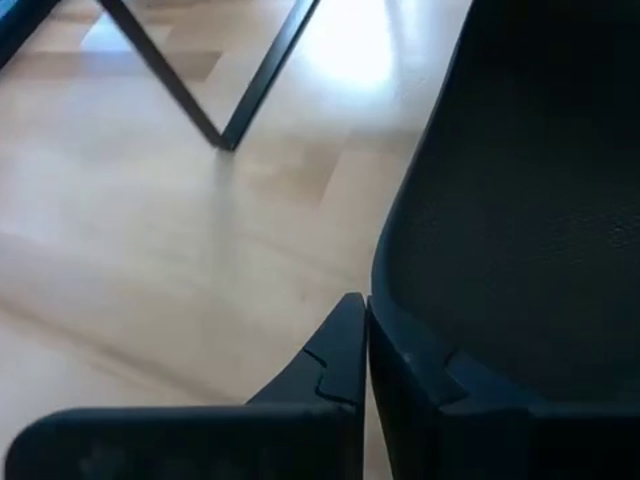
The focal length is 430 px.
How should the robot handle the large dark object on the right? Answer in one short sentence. Grip it lightly by its rim and move slowly so its surface doesn't get scratched.
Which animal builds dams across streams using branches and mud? The beaver
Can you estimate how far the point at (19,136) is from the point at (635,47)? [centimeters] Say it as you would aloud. thirty-three centimetres
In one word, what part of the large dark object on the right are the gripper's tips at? Edge
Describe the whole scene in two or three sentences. A dark gripper points into view from the bottom, with its tips next to the curved edge of a large, dark, smooth-looking object on the right. Behind it is a shiny, light wood floor with bright reflections. Thin dark bars meet in a V shape near the top left.
